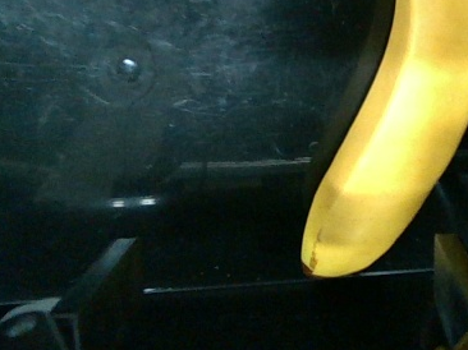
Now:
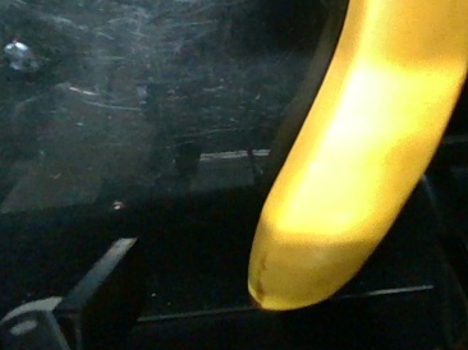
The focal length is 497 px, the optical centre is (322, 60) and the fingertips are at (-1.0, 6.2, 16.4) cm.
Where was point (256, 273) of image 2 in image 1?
[312, 241]
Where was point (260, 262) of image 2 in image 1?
[316, 232]
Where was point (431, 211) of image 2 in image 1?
[443, 209]
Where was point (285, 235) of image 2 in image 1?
[349, 199]
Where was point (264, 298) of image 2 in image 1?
[315, 264]
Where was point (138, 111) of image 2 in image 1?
[218, 117]
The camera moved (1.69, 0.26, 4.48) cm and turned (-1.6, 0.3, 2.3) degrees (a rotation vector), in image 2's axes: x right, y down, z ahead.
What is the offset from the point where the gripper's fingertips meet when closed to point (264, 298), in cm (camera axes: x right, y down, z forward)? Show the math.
In image 1: (315, 264)
Lens distortion: small
Without the rotation = (315, 264) rotated by (1.6, -0.3, -2.3) degrees = (320, 248)
Disparity in x = 320 - 264 = 56 px
Pixels from centre = 320 - 322 = -2 px
Depth = (focal length * move right - pixels from centre * move ahead) / disparity = (497 * 1.69 - (-2) * 4.48) / 56 = (839.93 - (-8.96)) / 56 = 848.89 / 56 = 15.2 cm
Right of the camera = (x - centre x) * depth / focal length = (264 - 322) * 15.2 / 497 = -1.8 cm
Down from the camera = (y - centre y) * depth / focal length = (298 - 60) * 15.2 / 497 = 7.3 cm
Offset = (right, down, depth) - fingertips = (-1.8, 7.3, 15.2) - (-1.0, 6.2, 16.4) = (-0.8, 1.1, -1.2) cm
Between the fingers? yes
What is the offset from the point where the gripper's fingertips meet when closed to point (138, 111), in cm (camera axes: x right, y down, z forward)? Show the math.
In image 1: (218, 117)
Lens distortion: small
Without the rotation = (218, 117) rotated by (1.6, -0.3, -2.3) degrees = (218, 107)
Disparity in x = 218 - 138 = 80 px
Pixels from centre = 218 - 322 = -104 px
Depth = (focal length * move right - pixels from centre * move ahead) / disparity = (497 * 1.69 - (-104) * 4.48) / 80 = (839.93 - (-465.92)) / 80 = 1305.85 / 80 = 16.3 cm
Right of the camera = (x - centre x) * depth / focal length = (138 - 322) * 16.3 / 497 = -6.0 cm
Down from the camera = (y - centre y) * depth / focal length = (111 - 60) * 16.3 / 497 = 1.7 cm
Offset = (right, down, depth) - fingertips = (-6.0, 1.7, 16.3) - (-1.0, 6.2, 16.4) = (-5.0, -4.5, -0.1) cm
Between the fingers? no
